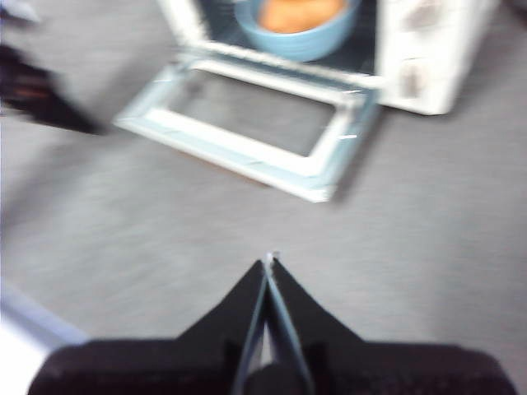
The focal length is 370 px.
To center the bowl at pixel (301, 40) on the tool axis, the gripper moves 1 inch to the right and 3 inches up.
In this image, the orange-brown potato sits on the gripper's right.
The fingertips would come level with the bowl after a forward move of 11 inches.
For the arm to point straight at the orange-brown potato, its up/down shift in the gripper's own frame is 4 inches up.
Along the tool axis, the orange-brown potato sits beyond the tool tip by 12 inches.
